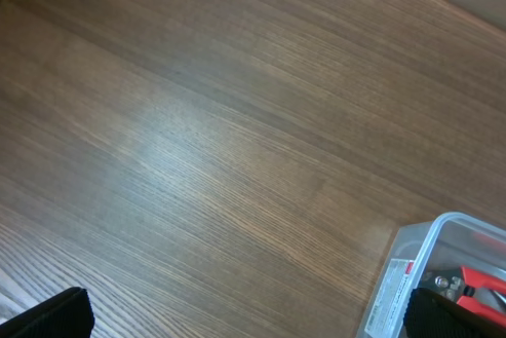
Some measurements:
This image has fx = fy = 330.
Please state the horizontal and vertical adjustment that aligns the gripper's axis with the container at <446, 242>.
Go 22.3 centimeters right and 15.3 centimeters down.
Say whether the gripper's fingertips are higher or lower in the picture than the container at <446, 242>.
In the picture, the gripper's fingertips appear lower than the container at <446, 242>.
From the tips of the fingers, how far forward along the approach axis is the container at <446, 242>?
Close to 24.1 centimeters.
